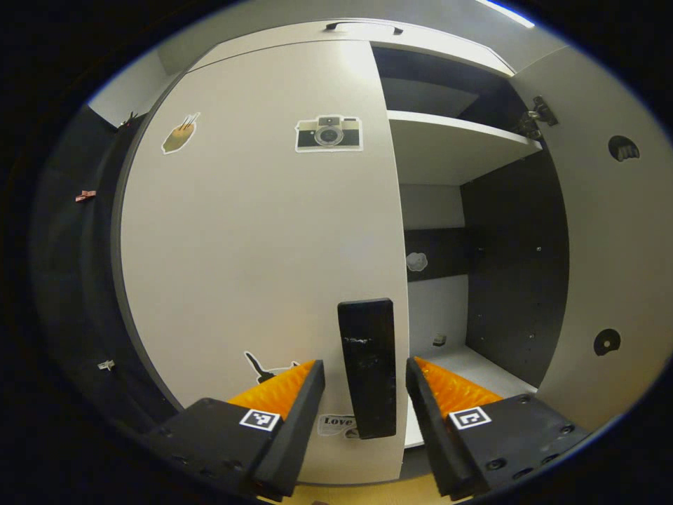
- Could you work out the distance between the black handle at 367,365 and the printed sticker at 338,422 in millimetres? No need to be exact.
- 117 millimeters
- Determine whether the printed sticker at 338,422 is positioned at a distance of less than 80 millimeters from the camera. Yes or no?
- no
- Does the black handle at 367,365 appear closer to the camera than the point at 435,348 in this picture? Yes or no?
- yes
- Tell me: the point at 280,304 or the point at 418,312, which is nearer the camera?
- the point at 280,304
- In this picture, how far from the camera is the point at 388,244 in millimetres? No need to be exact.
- 152 millimeters
